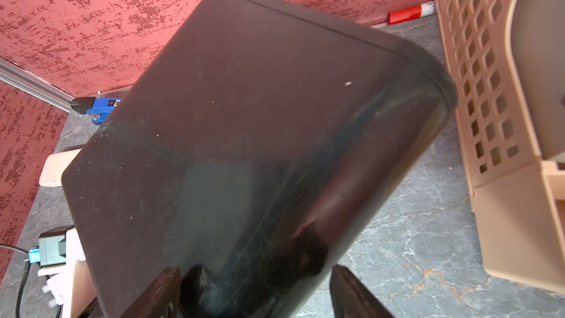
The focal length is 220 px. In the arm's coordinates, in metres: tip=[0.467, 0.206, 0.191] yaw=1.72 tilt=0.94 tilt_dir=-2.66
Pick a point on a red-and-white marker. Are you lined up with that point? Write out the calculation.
Red-and-white marker: pixel (422, 10)
Spot straight below the gripper: (254, 280)
Offset right in the image ≈ 0.172 m
Offset up in the image ≈ 0.298 m
Image right, in the arm's axes = (cos(yaw), sin(yaw)) = (cos(1.72), sin(1.72)) = (-0.149, 0.989)
Image up, in the arm's axes = (-sin(yaw), cos(yaw)) = (-0.989, -0.149)
Move = offset right · image right + offset up · image up = 0.172 · (-0.149, 0.989) + 0.298 · (-0.989, -0.149) = (-0.320, 0.126) m
Target = tip + move = (0.467, 0.206) + (-0.320, 0.126) = (0.147, 0.332) m
Distance to move = √((-0.320)² + 0.126²) = 0.344 m
Lined up (within 0.02 m)? 0.344 ≥ 0.02, so no
